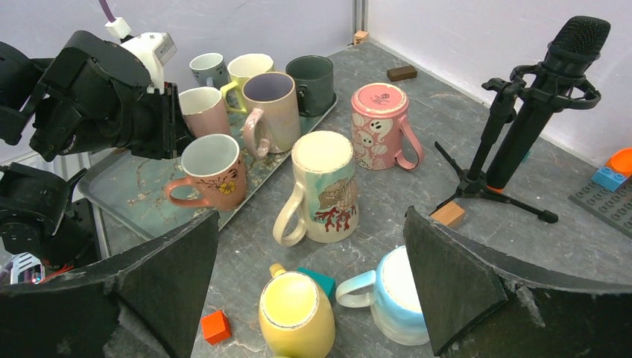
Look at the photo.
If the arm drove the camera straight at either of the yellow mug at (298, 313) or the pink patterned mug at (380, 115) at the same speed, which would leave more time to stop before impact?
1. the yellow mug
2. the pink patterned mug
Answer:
2
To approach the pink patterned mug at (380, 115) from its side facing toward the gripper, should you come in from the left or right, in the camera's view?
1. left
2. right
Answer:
1
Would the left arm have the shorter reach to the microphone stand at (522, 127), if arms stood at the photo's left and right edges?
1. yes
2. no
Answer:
2
